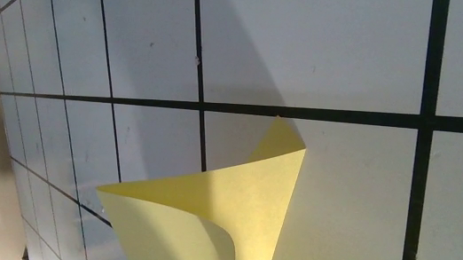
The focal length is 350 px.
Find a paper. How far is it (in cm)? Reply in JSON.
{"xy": [196, 232], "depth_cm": 12.5}
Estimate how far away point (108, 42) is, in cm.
22.5
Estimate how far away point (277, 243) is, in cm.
14.5
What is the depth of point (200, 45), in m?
0.16
